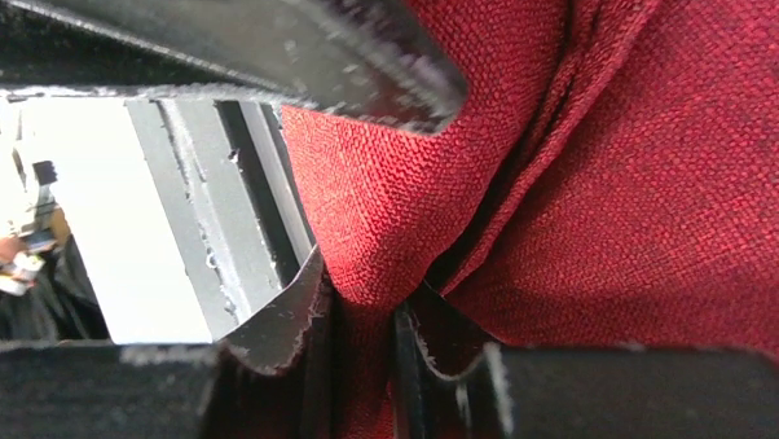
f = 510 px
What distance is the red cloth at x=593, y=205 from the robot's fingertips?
73 mm

